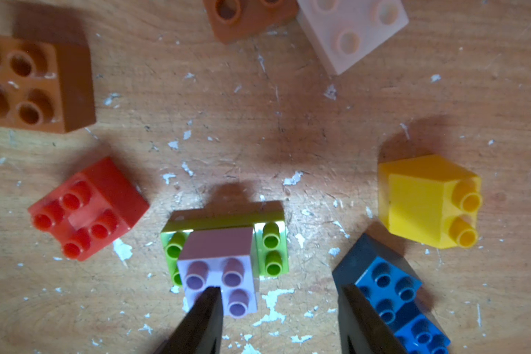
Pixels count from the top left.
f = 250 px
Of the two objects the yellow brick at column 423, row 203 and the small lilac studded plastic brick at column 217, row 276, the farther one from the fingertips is the yellow brick.
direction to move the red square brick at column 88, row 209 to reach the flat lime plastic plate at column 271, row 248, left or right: right
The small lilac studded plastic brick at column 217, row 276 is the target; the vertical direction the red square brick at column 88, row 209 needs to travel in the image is down.
